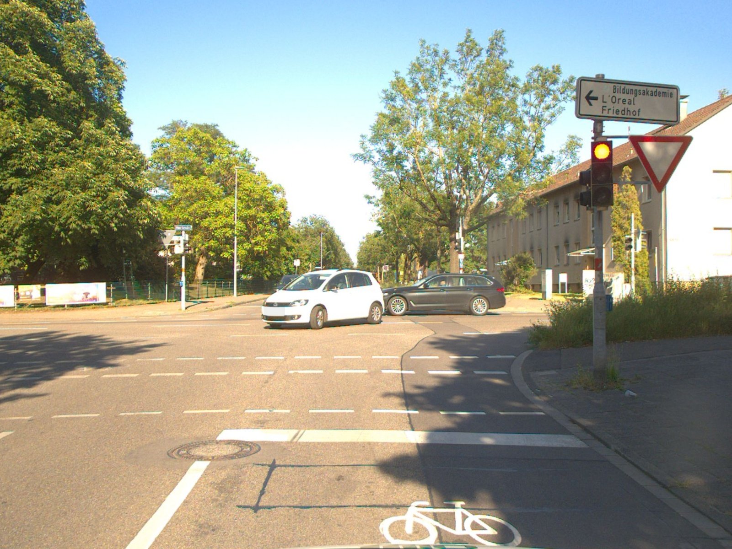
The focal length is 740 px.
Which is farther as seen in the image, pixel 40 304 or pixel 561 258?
pixel 561 258

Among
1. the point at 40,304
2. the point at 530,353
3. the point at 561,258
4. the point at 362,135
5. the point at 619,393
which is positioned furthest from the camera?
the point at 561,258

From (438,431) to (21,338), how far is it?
14.8m

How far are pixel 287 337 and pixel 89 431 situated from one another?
10273mm

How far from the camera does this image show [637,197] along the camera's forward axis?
112 ft

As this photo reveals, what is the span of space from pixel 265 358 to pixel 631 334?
695cm

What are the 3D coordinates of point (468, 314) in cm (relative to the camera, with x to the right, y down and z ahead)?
(374, 138, 2698)

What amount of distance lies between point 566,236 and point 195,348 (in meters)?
40.1

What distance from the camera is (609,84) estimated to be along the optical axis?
9.62 m

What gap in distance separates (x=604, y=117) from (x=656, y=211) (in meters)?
30.6

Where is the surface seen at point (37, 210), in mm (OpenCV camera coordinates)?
(-12381, -2310, 28083)

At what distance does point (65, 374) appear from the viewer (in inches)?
455

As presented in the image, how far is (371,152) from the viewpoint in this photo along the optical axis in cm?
3867

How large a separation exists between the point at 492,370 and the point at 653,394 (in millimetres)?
3100

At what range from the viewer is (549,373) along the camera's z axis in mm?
11045

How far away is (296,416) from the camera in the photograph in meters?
7.75

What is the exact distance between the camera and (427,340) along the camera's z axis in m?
16.3

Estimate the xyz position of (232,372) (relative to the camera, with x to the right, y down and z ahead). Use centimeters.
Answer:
(-207, 144, 1147)

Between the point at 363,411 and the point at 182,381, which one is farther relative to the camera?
the point at 182,381

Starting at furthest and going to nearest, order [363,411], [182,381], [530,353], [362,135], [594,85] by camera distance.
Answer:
[362,135]
[530,353]
[182,381]
[594,85]
[363,411]

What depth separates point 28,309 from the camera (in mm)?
30570

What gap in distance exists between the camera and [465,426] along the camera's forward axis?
24.4 ft

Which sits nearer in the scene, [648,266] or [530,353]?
[530,353]
